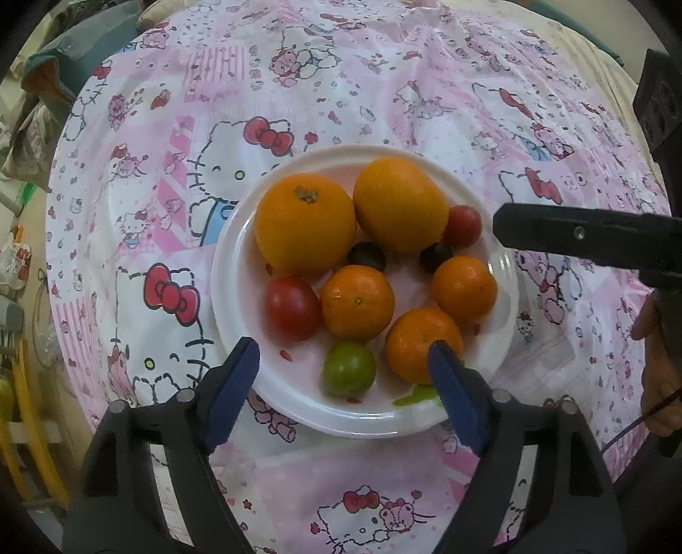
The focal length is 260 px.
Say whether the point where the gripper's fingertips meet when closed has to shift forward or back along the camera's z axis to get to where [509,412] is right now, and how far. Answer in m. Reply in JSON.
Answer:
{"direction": "back", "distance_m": 0.070}

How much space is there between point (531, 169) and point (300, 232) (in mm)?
229

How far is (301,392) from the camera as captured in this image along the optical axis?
13.1 centimetres

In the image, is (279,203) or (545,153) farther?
(545,153)

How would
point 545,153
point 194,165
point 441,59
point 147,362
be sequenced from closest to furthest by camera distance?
point 147,362 → point 194,165 → point 545,153 → point 441,59

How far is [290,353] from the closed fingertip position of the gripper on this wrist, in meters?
0.038

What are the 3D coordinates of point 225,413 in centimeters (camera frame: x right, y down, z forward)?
(-4.0, 4.8, 7.4)

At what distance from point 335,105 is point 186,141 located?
14.4 cm

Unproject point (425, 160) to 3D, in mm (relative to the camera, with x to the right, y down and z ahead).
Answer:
(64, -87, 182)

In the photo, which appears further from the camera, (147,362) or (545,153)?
(545,153)

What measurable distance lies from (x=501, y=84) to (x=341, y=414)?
0.426 meters

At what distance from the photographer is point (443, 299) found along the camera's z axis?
0.143m

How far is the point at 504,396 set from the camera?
0.068 meters

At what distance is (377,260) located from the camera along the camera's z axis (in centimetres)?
16.7

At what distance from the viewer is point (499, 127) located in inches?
8.65

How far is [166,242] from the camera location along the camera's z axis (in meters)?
0.155

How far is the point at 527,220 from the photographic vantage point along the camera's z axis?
0.268 feet

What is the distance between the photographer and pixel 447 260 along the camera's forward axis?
0.495 ft

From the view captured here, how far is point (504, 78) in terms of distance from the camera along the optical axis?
0.250 metres

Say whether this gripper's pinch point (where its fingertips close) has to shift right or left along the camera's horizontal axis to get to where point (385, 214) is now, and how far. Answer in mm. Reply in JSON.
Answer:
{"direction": "right", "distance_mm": 25}

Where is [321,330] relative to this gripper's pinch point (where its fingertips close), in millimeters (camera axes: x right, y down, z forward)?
(-13, 0, 28)

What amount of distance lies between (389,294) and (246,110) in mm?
224

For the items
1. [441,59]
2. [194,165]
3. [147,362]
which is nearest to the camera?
[147,362]

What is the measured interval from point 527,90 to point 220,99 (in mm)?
424

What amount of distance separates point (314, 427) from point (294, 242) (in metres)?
0.097

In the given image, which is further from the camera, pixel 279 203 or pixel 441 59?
pixel 441 59

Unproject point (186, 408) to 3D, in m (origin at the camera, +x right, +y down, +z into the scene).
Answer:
(-0.049, 0.043, 0.064)
